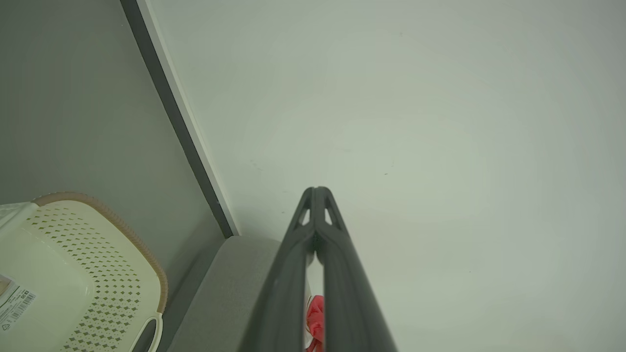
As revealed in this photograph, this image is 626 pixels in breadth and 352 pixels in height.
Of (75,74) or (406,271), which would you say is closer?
(75,74)

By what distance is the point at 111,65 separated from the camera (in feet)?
1.62

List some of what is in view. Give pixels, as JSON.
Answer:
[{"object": "clothing", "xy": [315, 317]}]

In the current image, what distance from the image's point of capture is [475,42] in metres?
0.49

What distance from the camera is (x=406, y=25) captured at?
1.614ft

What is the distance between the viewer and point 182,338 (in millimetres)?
520

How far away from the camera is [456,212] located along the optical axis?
65.8 cm

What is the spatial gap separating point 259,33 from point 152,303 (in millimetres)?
588

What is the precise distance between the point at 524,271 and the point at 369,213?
0.55 meters

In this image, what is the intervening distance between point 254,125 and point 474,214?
65.3 centimetres

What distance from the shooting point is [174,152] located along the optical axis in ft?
2.25

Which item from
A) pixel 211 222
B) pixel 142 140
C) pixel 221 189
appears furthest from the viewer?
pixel 211 222

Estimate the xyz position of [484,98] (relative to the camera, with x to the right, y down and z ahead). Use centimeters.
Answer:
(37.8, -19.7, 51.0)

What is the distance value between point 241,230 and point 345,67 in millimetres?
616

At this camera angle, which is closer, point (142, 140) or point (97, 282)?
point (97, 282)

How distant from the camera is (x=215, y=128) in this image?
2.069 feet

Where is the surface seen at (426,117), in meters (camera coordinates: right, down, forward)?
(0.280, -0.173, 0.582)

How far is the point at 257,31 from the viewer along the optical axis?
505mm
